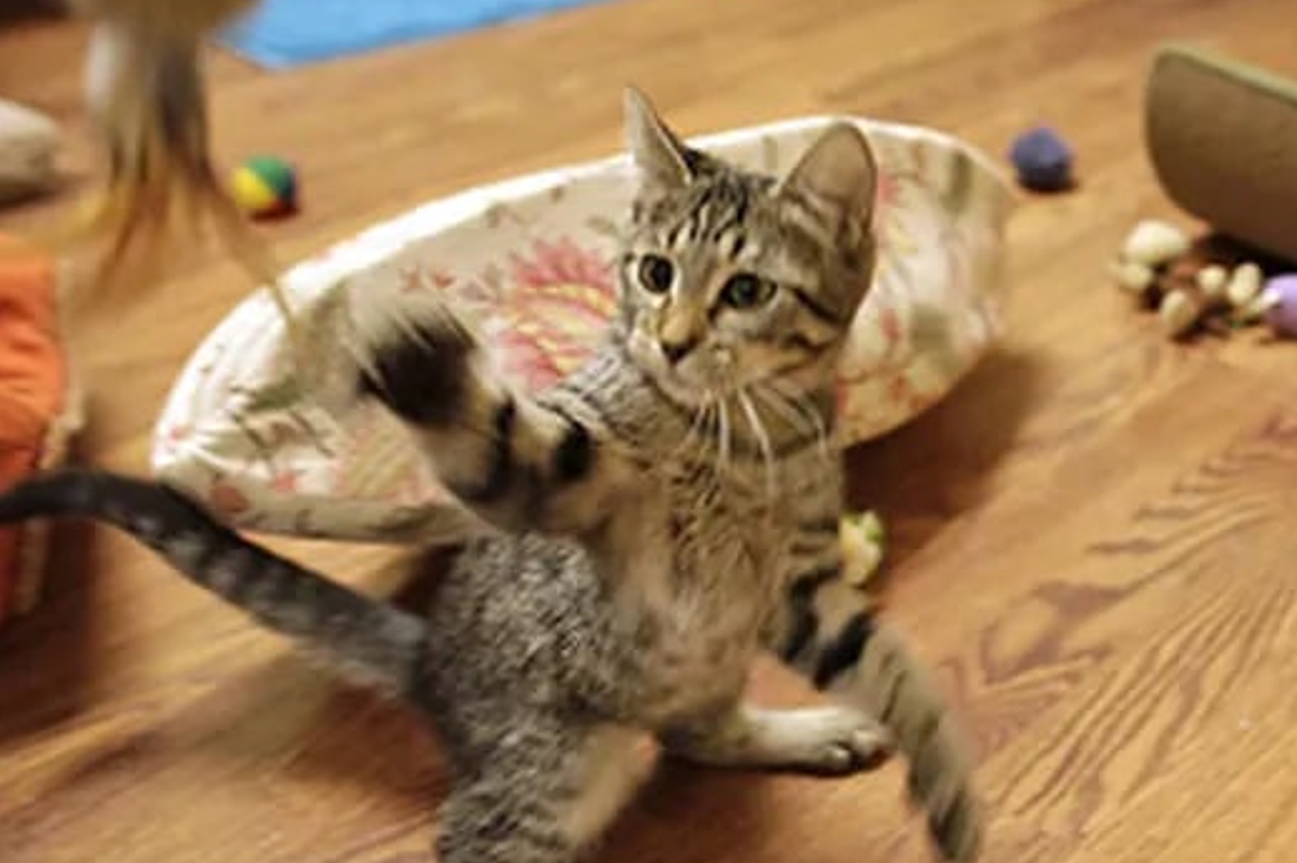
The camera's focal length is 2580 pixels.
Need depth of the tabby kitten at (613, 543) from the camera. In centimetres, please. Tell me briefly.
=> That's 96.1 centimeters.
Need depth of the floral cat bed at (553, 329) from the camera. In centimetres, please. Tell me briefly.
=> That's 115.3 centimeters.
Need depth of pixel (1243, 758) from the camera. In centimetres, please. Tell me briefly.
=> That's 107.2 centimeters.
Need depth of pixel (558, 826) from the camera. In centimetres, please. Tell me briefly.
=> That's 99.0 centimeters.
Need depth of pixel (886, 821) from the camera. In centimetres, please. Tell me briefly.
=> That's 104.2 centimeters.
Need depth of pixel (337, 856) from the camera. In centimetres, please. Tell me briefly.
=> That's 101.7 centimeters.
